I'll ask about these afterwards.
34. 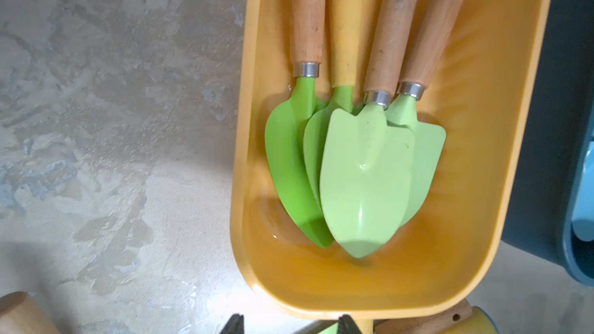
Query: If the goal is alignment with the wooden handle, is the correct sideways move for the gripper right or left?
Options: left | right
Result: right
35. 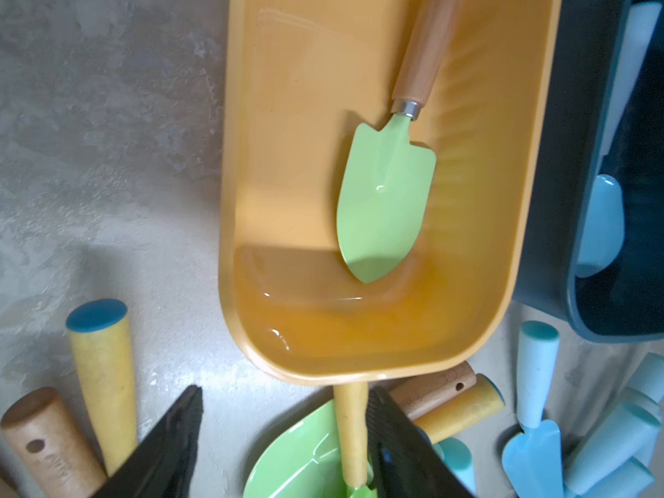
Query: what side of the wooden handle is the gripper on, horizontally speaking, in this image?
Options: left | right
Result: right
